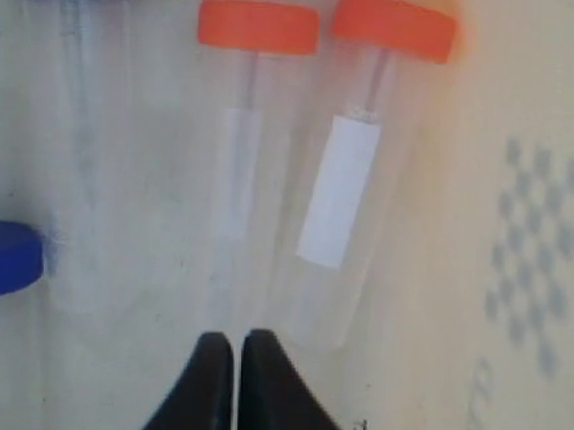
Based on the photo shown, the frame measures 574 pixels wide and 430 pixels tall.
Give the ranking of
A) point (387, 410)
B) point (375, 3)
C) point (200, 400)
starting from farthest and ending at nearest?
point (387, 410) > point (375, 3) > point (200, 400)

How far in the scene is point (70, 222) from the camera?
214 millimetres

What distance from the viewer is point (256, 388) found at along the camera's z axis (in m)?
0.095

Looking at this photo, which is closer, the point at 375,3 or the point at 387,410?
the point at 375,3

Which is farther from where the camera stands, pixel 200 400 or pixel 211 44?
pixel 211 44

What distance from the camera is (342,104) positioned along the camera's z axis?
8.09 inches

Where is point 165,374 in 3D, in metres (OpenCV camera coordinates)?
(-0.043, 0.057, 0.230)

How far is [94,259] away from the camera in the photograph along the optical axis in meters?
0.218

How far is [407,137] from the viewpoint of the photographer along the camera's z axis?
204mm

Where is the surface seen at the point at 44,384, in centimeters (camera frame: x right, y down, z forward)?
(-8.6, 6.0, 22.8)

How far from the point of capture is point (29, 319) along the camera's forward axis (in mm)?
222

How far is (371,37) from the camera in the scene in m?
0.184

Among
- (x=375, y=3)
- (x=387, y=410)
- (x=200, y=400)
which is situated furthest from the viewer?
(x=387, y=410)

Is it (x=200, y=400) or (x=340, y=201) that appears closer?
(x=200, y=400)

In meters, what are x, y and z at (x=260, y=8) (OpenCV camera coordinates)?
(-0.007, -0.057, 0.180)

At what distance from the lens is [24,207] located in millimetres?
212

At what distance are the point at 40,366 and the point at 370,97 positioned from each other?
0.146 meters

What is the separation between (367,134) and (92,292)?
0.107 meters

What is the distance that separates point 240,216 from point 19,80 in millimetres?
83

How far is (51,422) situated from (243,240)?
0.318ft

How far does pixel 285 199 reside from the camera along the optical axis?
0.709ft

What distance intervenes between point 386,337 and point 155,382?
0.082 m

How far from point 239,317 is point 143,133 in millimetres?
71
